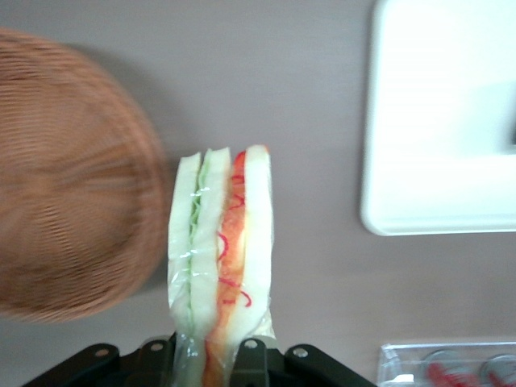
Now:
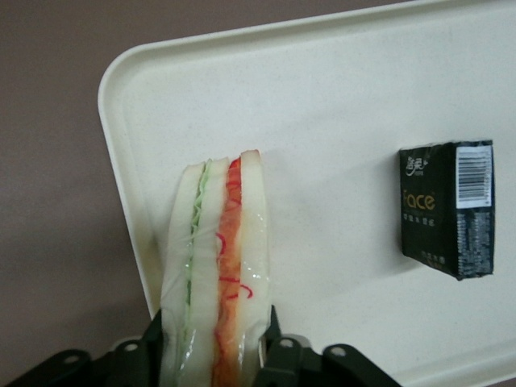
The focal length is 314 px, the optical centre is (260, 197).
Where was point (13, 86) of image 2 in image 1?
out of view
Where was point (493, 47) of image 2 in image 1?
out of view
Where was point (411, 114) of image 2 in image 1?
out of view
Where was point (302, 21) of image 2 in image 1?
out of view
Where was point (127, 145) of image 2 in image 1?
[378, 42]
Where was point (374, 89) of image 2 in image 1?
out of view
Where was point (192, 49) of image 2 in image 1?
out of view
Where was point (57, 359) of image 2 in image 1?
on the gripper
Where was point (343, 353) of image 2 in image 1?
on the gripper
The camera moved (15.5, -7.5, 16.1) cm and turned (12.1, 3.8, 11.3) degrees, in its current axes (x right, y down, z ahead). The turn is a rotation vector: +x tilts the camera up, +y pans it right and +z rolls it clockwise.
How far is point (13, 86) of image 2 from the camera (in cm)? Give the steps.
In image 1: out of view, so can't triangulate
Depth: about 18.8 cm
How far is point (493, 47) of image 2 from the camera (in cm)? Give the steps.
In image 1: out of view, so can't triangulate
Depth: about 21.9 cm
